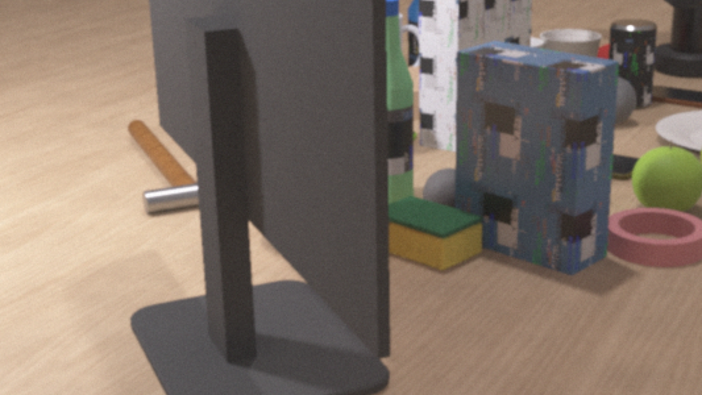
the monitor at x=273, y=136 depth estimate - 0.779 m
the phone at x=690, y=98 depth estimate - 1.632 m
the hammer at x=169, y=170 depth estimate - 1.326 m
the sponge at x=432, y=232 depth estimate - 1.078 m
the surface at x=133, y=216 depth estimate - 1.245 m
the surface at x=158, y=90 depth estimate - 1.107 m
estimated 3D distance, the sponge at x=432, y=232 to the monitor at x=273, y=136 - 0.336 m
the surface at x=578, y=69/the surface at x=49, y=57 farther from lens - the surface at x=49, y=57
